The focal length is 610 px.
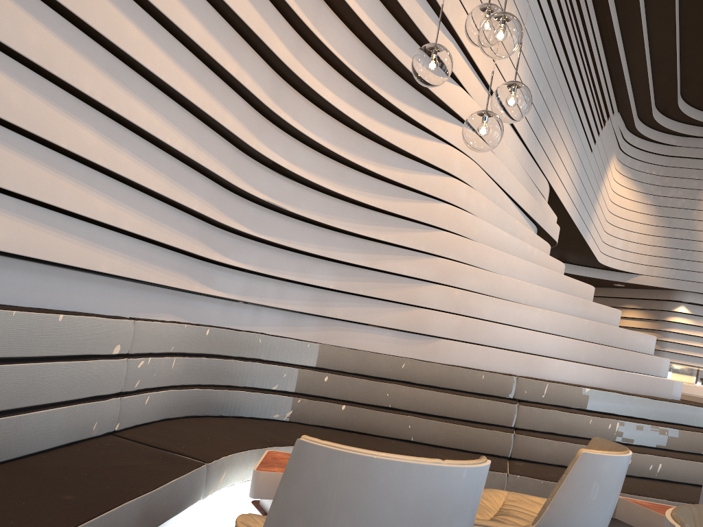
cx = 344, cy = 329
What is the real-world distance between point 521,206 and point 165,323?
11.5ft

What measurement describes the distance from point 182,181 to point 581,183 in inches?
258

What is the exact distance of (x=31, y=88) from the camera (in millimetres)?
1763

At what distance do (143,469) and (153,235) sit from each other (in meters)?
0.97

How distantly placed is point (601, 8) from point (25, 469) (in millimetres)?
7739

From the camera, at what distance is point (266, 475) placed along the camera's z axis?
8.54 ft

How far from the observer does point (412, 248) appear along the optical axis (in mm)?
3979

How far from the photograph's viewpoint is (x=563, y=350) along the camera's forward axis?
15.4 ft

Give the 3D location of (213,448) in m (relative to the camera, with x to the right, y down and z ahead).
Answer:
(-0.61, 0.56, 2.83)

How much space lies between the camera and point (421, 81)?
8.10ft

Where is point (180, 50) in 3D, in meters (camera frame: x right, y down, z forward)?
(-0.61, -1.04, 2.25)

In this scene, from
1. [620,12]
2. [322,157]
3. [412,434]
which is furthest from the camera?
[620,12]

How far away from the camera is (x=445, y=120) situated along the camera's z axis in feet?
12.8

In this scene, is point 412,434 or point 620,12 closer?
point 412,434

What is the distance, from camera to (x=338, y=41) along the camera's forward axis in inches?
117

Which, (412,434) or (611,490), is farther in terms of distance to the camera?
(412,434)

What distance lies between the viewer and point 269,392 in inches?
150

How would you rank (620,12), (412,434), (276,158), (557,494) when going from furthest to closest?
(620,12)
(412,434)
(276,158)
(557,494)

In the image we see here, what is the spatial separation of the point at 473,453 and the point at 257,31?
2775 millimetres

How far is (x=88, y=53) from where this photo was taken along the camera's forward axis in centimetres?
190

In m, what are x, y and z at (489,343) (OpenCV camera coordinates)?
(1.04, 0.10, 4.35)

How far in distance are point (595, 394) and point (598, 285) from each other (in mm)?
8268

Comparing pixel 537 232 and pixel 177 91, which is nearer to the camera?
pixel 177 91
